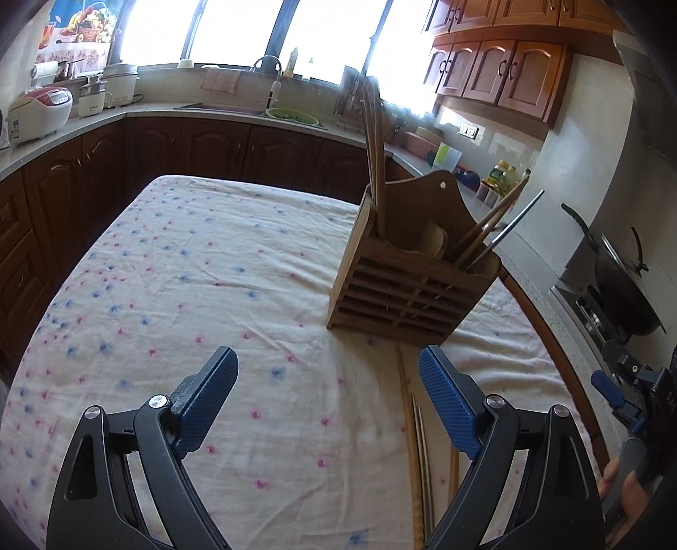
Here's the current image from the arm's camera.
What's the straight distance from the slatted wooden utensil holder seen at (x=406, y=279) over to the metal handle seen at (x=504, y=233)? 4.9 inches
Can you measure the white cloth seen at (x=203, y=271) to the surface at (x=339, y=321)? 6.6 inches
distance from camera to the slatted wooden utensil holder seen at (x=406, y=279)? 9.1 inches
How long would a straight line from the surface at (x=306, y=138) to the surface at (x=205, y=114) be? 20.1 inches
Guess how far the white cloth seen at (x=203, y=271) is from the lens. 11.2 inches
